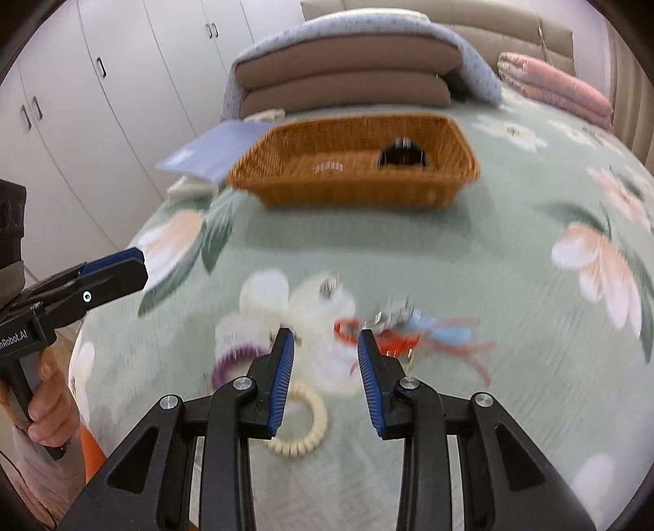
Estimate how far from the lens pixel x=205, y=246 is.
A: 104.2 cm B: 68.9 cm C: 45.6 cm D: 30.1 cm

D: 30.1 cm

How far is pixel x=459, y=395 from where the picture was taken?
A: 14.3 cm B: 24.0 cm

A: 14.3 cm

How far into the scene is pixel x=478, y=290, counting from the camera?
A: 12.7 cm B: 5.7 cm C: 19.0 cm D: 8.5 cm

C: 19.0 cm

Which sits further from the lens, pixel x=469, y=305 or pixel x=256, y=327?
A: pixel x=469, y=305 B: pixel x=256, y=327

B: pixel x=256, y=327

From this vantage point, how far off is pixel x=160, y=122?
A: 89.6 cm B: 43.4 cm

A: 89.6 cm

Camera-to-pixel x=211, y=304 range?
A: 51.6 cm B: 23.9 cm C: 11.1 cm

B: 23.9 cm

Measure how far pixel x=469, y=305 and pixel x=478, y=290 are from each other. I need it in cm.

1.9 cm

